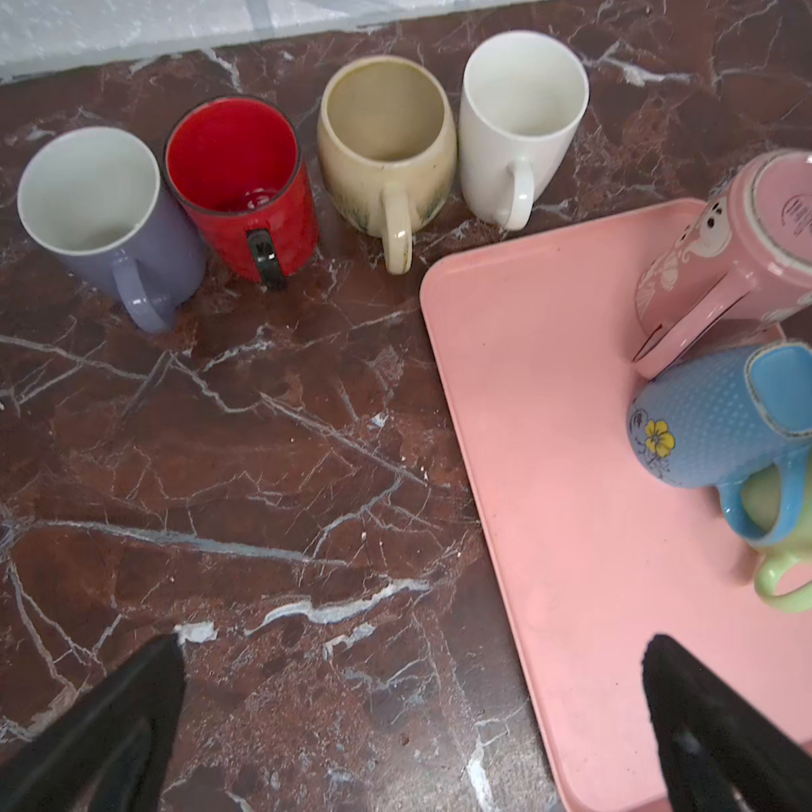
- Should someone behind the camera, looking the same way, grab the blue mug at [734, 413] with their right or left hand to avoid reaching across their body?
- Right
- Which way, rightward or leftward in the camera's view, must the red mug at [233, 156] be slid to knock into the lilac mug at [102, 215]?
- Leftward
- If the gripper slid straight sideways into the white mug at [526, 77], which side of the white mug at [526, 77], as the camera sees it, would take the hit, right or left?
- Left
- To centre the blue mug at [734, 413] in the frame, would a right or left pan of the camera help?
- Right
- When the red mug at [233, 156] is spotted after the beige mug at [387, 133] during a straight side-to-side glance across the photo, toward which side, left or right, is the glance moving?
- Left
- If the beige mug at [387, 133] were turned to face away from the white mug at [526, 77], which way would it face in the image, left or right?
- Left
